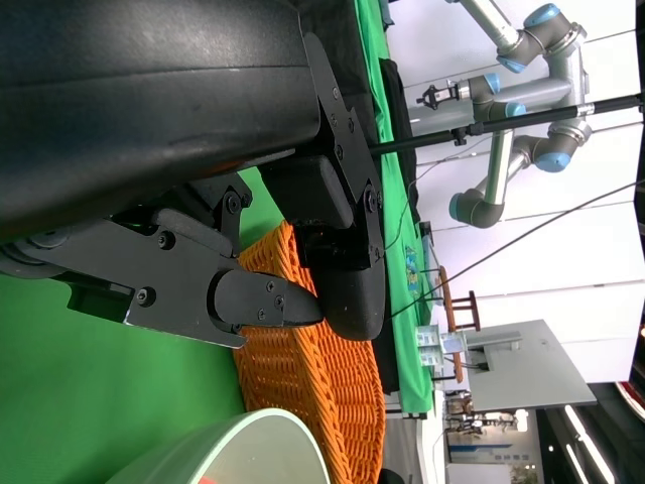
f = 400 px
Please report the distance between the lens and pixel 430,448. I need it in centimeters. 112.6 centimeters.
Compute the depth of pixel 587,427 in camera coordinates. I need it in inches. 176.0 inches.
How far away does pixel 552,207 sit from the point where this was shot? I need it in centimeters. 181.1 centimeters.
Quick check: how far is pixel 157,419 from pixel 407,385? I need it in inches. 32.0 inches.
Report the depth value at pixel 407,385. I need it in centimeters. 96.6 centimeters.
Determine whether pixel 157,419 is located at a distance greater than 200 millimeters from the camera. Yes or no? Yes.
